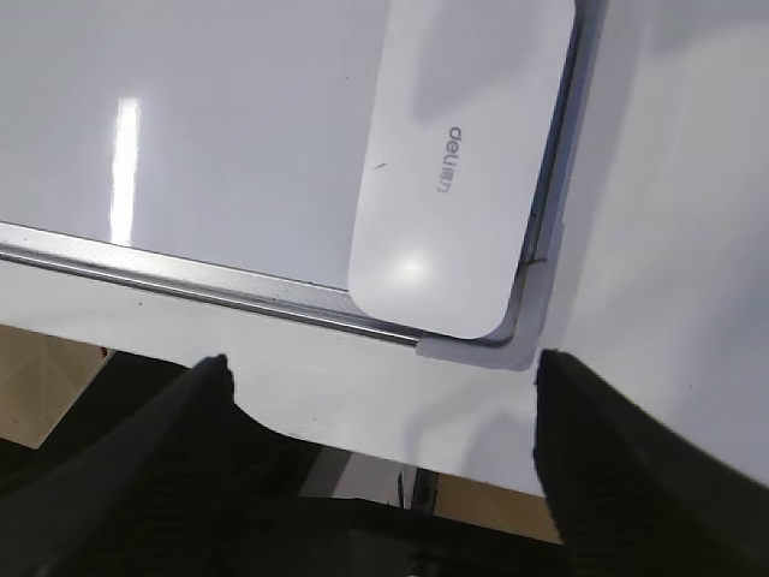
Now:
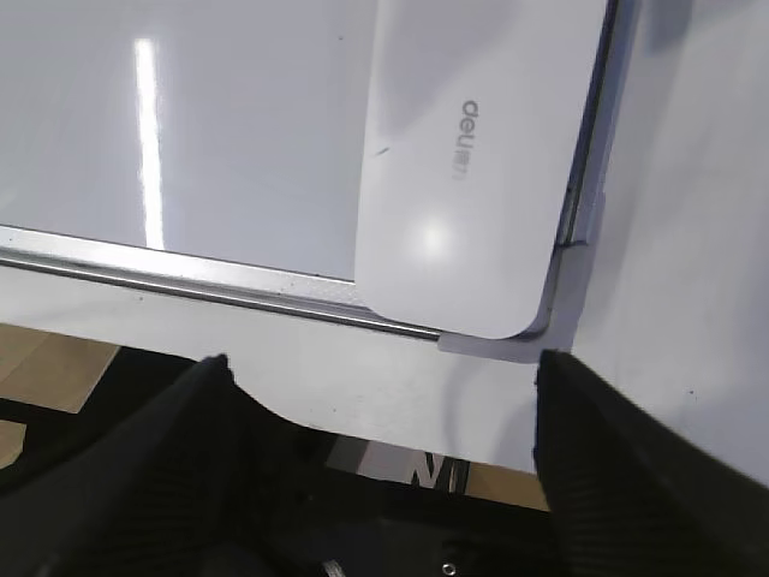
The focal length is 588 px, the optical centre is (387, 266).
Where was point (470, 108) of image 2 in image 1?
[455, 133]
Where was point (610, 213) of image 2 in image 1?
[569, 240]
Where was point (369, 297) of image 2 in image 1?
[359, 296]
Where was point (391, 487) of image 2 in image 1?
[361, 504]
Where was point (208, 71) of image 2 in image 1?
[230, 99]
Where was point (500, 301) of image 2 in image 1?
[474, 302]
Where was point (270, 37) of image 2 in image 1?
[288, 74]
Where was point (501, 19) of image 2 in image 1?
[483, 64]
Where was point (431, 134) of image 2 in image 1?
[422, 153]
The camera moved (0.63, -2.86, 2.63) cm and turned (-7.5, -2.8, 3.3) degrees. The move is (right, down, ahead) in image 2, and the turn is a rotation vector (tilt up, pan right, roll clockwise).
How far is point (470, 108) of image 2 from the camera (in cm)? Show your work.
In image 1: (455, 133)
Lens distortion: small
Without the rotation = (455, 133) rotated by (7.5, 2.8, -3.3) degrees = (477, 43)
Disparity in y = 43 - 108 = -65 px
Pixels from centre = 43 - 266 = -223 px
Depth = (focal length × move down - pixels from centre × move ahead) / disparity = (588 × (-2.86) - (-223) × 2.63) / (-65) = (-1681.68 - (-586.49)) / (-65) = -1095.19 / (-65) = 16.8 cm
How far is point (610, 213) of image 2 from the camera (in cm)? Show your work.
In image 1: (569, 240)
Lens distortion: small
Without the rotation = (569, 240) rotated by (7.5, 2.8, -3.3) degrees = (600, 149)
Disparity in y = 149 - 213 = -64 px
Pixels from centre = 149 - 266 = -117 px
Depth = (focal length × move down - pixels from centre × move ahead) / disparity = (588 × (-2.86) - (-117) × 2.63) / (-64) = (-1681.68 - (-307.71)) / (-64) = -1373.97 / (-64) = 21.5 cm
